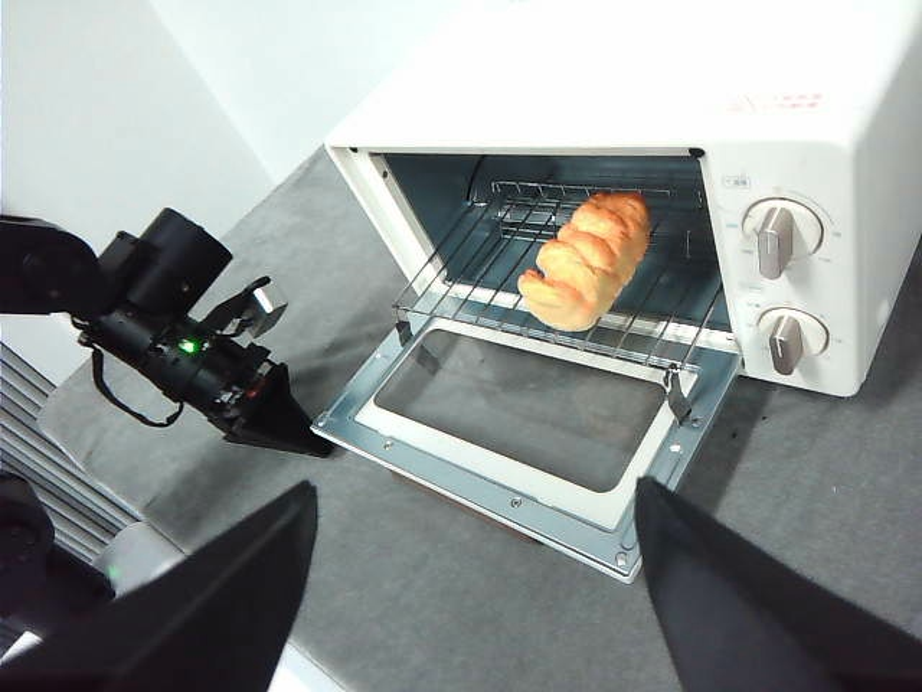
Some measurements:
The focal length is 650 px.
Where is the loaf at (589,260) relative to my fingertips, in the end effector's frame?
right 74 mm / down 27 mm / forward 299 mm

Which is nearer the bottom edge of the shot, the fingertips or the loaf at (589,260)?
the fingertips

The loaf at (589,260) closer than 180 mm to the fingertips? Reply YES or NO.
NO

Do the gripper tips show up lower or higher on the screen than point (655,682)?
higher

